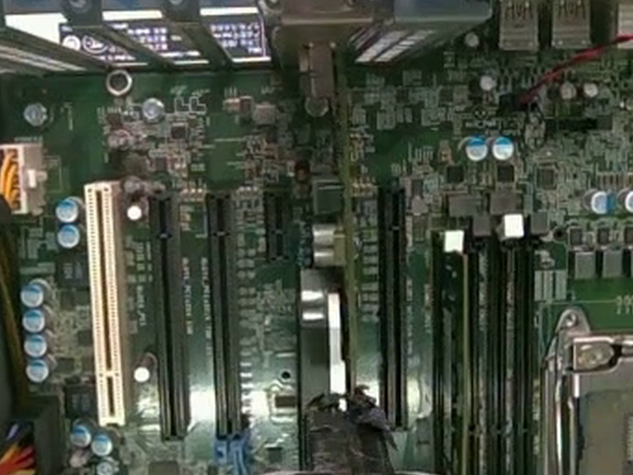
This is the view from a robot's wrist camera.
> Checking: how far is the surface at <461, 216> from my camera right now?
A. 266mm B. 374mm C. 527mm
A
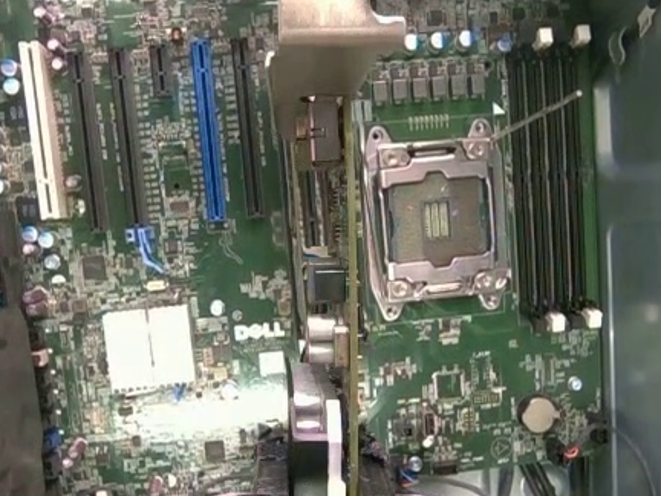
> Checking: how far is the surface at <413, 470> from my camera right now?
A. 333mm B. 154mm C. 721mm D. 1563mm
A
